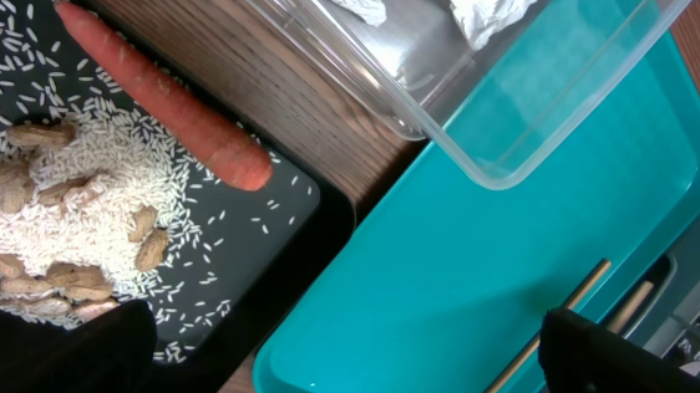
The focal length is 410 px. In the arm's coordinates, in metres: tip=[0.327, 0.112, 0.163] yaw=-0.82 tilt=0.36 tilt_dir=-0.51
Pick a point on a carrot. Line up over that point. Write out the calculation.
Carrot: at (207, 133)
Spot straight below the gripper: (259, 155)
Offset right in the picture ≈ -0.025 m
Offset up in the picture ≈ 0.014 m
Picture right, in the arm's axes = (cos(yaw), sin(yaw)) = (cos(-0.82), sin(-0.82)) = (0.682, -0.731)
Picture up, in the arm's axes = (-sin(yaw), cos(yaw)) = (0.731, 0.682)
Move = offset right · picture right + offset up · picture up = -0.025 · (0.682, -0.731) + 0.014 · (0.731, 0.682) = (-0.007, 0.028) m
New position = tip + move = (0.327, 0.112) + (-0.007, 0.028) = (0.320, 0.140) m
Distance to move = √((-0.007)² + 0.028²) = 0.029 m
Lined up before the move (within 0.02 m)? 0.029 ≥ 0.02, so no
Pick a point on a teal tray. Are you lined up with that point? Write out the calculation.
Teal tray: at (410, 325)
Spot straight below the gripper: (259, 155)
Offset right in the picture ≈ 0.119 m
Offset up in the picture ≈ -0.167 m
Picture right, in the arm's axes = (cos(yaw), sin(yaw)) = (cos(-0.82), sin(-0.82)) = (0.682, -0.731)
Picture up, in the arm's axes = (-sin(yaw), cos(yaw)) = (0.731, 0.682)
Move = offset right · picture right + offset up · picture up = 0.119 · (0.682, -0.731) + (-0.167) · (0.731, 0.682) = (-0.041, -0.201) m
New position = tip + move = (0.327, 0.112) + (-0.041, -0.201) = (0.286, -0.089) m
Distance to move = √((-0.041)² + (-0.201)²) = 0.205 m
Lined up (within 0.02 m)? 0.205 ≥ 0.02, so no
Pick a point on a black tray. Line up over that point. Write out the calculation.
Black tray: at (0, 337)
Spot straight below the gripper: (259, 155)
Offset right in the picture ≈ -0.149 m
Offset up in the picture ≈ -0.101 m
Picture right, in the arm's axes = (cos(yaw), sin(yaw)) = (cos(-0.82), sin(-0.82)) = (0.682, -0.731)
Picture up, in the arm's axes = (-sin(yaw), cos(yaw)) = (0.731, 0.682)
Move = offset right · picture right + offset up · picture up = -0.149 · (0.682, -0.731) + (-0.101) · (0.731, 0.682) = (-0.175, 0.040) m
New position = tip + move = (0.327, 0.112) + (-0.175, 0.040) = (0.152, 0.152) m
Distance to move = √((-0.175)² + 0.040²) = 0.180 m
Lined up before the move (within 0.02 m)? 0.180 ≥ 0.02, so no
